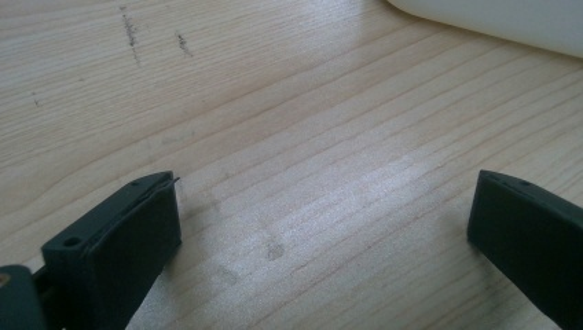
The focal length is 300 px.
- Report the point-to-point distance between pixel [205, 241] and the white bin at [495, 21].
[a] 16 cm
[b] 11 cm
- [a]
- The white bin at [495, 21] is less than 6 cm from camera, true?
[a] No
[b] Yes
- [a]
- Looking at this photo, what's the depth of pixel [470, 230]?
[a] 19 cm
[b] 39 cm
[c] 10 cm
- [c]
- Measure pixel [470, 230] to pixel [32, 244], straight line.
[a] 14 cm
[b] 9 cm
- [a]
- Out of pixel [205, 241] and pixel [3, 94], which is closer in?
[a] pixel [205, 241]
[b] pixel [3, 94]
- [a]
- Depth to pixel [32, 244], please.
[a] 10 cm
[b] 14 cm
- [a]
